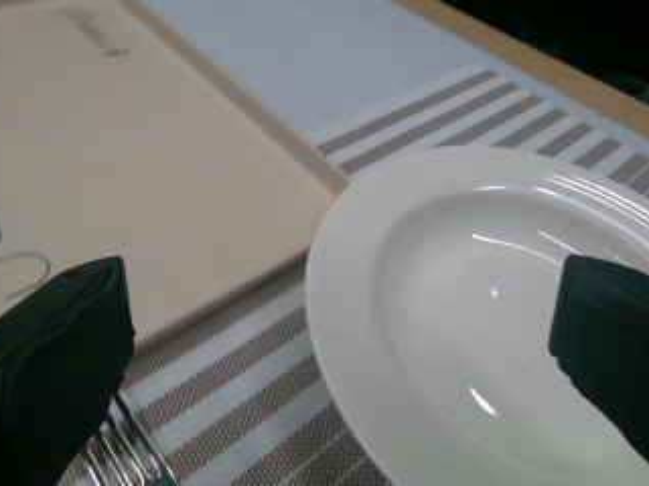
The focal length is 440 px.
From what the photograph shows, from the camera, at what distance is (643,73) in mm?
1548

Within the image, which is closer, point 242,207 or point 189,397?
point 189,397

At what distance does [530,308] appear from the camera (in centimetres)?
22.4

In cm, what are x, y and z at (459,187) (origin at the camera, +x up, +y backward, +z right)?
(3.0, -24.5, 7.3)

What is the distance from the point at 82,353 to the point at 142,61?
33.3cm

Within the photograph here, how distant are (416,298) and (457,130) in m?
0.17

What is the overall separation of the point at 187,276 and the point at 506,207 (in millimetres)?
176

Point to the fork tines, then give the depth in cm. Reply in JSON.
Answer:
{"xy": [120, 446], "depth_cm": 16.5}

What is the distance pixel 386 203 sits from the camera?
0.23 m

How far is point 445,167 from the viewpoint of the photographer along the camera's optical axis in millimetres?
249

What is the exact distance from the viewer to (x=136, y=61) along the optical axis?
33.9cm

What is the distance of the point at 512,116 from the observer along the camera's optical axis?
0.35 meters

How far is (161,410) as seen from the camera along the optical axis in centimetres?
17.7

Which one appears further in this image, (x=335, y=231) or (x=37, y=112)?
(x=37, y=112)

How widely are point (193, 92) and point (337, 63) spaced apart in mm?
129

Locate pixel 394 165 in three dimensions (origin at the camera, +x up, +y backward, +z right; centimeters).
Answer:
(4.2, -24.1, 3.8)

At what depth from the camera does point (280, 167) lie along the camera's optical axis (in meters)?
0.28

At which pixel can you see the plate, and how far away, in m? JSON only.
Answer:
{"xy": [522, 304], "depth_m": 0.225}

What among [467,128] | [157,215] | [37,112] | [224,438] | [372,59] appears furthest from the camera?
[372,59]
